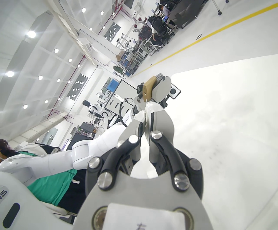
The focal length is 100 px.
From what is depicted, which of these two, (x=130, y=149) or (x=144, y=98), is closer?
(x=130, y=149)

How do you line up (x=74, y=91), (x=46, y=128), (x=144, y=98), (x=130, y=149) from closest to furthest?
(x=130, y=149) < (x=144, y=98) < (x=46, y=128) < (x=74, y=91)

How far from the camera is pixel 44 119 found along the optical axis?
208.21 inches

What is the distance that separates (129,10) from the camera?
573.4 cm

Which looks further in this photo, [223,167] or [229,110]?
[229,110]

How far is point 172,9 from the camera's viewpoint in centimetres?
323.5

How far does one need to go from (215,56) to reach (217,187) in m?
1.868

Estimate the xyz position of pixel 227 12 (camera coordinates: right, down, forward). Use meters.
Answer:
(1.613, -1.823, 1.875)

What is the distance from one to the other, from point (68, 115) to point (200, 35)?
22.519 ft

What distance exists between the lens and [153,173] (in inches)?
17.86

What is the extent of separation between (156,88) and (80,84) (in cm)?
700.5

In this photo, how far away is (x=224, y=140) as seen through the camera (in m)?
0.291

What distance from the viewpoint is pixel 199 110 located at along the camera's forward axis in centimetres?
41.7

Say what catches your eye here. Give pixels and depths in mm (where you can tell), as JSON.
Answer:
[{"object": "key", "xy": [146, 101]}, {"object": "padlock", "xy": [148, 88], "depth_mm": 199}]

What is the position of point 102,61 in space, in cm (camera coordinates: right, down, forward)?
(-235.7, -272.4, 598.4)

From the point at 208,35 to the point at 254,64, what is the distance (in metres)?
2.335

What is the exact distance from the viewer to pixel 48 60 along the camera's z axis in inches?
148.58

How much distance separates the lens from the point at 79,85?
235.44 inches
